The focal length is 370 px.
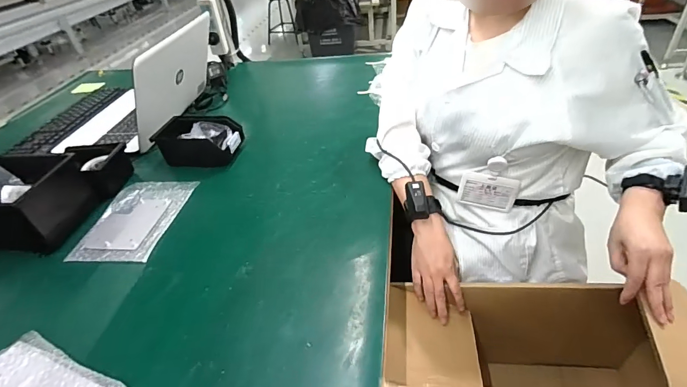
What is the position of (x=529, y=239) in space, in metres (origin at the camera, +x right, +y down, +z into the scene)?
(0.354, 0.087, 0.694)

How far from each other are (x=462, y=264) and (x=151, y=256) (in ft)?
1.896

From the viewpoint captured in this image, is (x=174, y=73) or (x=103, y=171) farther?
(x=174, y=73)

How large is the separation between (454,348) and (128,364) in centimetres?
48.9

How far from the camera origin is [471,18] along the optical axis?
2.063 ft

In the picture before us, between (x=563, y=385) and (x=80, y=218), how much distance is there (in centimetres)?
104.8

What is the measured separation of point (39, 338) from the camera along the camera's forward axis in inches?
20.74

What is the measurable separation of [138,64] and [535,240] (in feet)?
2.826

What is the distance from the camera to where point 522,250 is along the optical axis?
70.3 cm

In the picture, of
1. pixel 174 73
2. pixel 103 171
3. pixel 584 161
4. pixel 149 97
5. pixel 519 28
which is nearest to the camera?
pixel 519 28

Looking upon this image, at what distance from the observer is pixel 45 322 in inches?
22.06

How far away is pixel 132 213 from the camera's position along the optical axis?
2.389ft

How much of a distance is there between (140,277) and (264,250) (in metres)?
0.198

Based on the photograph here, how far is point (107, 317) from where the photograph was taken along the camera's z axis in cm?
54.9

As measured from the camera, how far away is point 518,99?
58.2cm

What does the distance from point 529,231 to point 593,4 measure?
1.256ft

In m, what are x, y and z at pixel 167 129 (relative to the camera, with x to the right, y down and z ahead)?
(-0.387, -0.140, 0.821)

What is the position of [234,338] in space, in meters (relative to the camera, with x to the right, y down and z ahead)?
(-0.148, 0.197, 0.504)

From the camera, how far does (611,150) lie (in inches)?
23.57

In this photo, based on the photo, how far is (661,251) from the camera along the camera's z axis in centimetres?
48.5

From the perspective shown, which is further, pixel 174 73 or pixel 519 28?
pixel 174 73

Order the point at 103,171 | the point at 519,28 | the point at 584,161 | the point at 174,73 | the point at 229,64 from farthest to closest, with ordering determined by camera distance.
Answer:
the point at 229,64 > the point at 174,73 > the point at 103,171 > the point at 584,161 > the point at 519,28

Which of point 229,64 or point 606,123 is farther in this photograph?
point 229,64
